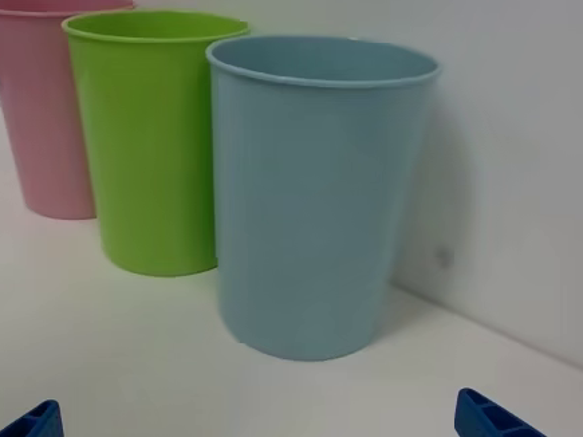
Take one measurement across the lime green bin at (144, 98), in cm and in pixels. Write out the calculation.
Physical size: about 26.6 cm
Edges: (140, 272), (157, 10)
Size in the image = sqrt((157 - 140)^2 + (272 - 10)^2) = 263 px
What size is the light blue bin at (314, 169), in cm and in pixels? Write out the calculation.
Physical size: about 26.5 cm
Edges: (323, 36), (323, 358)
Size in the image = 358 - 36 = 322 px
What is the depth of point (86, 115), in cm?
46.1
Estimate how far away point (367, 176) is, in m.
0.345
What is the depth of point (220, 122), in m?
0.363
